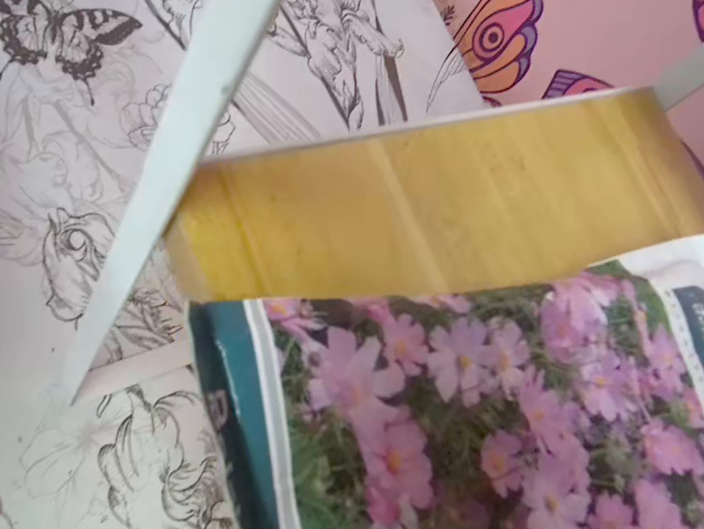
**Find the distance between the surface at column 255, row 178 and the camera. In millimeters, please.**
It's roughly 125 mm from the lens.

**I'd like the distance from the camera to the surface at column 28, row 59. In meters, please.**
0.280 m from the camera.

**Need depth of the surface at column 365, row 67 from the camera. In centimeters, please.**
Roughly 42.0 cm from the viewpoint.

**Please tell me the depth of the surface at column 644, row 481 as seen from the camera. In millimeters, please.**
I'd estimate 139 mm.

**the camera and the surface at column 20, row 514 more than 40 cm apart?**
no

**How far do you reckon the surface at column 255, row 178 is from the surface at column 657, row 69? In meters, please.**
Straight line: 0.383 m.

